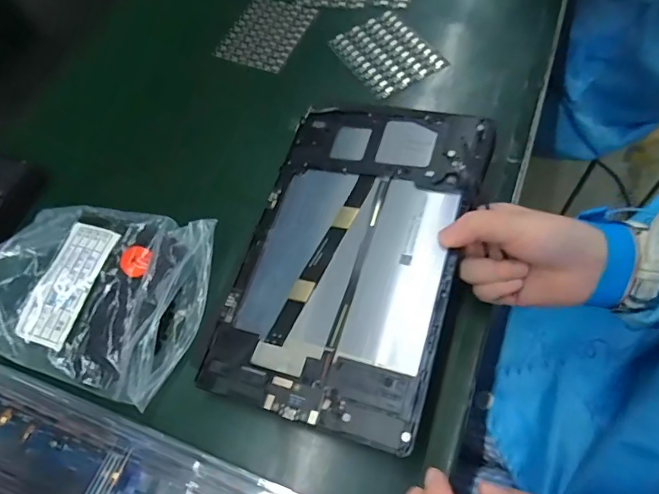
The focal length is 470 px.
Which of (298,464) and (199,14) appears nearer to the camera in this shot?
(298,464)

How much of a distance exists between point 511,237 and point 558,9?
32.5 centimetres

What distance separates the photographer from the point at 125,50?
1.861 feet

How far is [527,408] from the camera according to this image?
43.4 cm

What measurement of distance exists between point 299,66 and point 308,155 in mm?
150

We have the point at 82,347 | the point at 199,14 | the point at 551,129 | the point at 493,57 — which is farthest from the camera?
the point at 551,129

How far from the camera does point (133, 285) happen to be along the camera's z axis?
375 mm

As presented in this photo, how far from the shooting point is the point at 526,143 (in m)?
0.41

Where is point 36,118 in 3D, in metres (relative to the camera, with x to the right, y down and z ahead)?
(-0.386, -0.170, 0.622)

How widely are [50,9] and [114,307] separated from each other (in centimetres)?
106.6

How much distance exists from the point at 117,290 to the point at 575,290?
0.33 meters

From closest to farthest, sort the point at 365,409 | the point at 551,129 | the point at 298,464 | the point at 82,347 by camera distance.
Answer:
1. the point at 365,409
2. the point at 298,464
3. the point at 82,347
4. the point at 551,129

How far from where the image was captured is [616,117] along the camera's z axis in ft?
2.22

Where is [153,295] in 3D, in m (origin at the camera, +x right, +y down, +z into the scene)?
(-0.130, 0.036, 0.350)

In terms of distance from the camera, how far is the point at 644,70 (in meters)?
0.60

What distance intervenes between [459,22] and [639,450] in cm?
41.3

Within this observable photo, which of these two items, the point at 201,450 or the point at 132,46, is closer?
the point at 201,450

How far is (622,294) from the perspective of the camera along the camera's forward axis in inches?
11.69

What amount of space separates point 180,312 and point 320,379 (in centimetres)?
13.7

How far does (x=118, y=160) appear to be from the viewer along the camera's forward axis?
647mm

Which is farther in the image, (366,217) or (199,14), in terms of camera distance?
(199,14)

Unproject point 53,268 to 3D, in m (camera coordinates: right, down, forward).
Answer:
(-0.213, 0.016, 0.363)

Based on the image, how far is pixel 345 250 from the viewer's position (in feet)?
1.09
